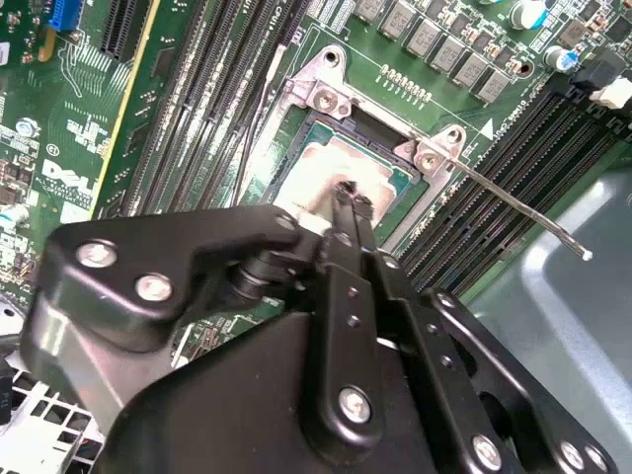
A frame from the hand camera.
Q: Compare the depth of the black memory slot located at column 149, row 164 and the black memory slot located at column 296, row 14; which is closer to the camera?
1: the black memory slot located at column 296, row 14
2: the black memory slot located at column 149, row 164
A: 1
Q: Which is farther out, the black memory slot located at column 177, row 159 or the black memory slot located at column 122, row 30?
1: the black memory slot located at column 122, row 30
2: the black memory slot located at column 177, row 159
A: 2
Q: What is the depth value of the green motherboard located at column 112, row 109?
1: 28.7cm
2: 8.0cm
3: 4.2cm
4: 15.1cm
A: 4
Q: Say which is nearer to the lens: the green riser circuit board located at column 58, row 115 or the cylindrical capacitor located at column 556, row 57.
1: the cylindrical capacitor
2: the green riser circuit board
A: 1
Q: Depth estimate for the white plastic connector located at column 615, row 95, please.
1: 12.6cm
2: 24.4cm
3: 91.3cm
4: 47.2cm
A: 1
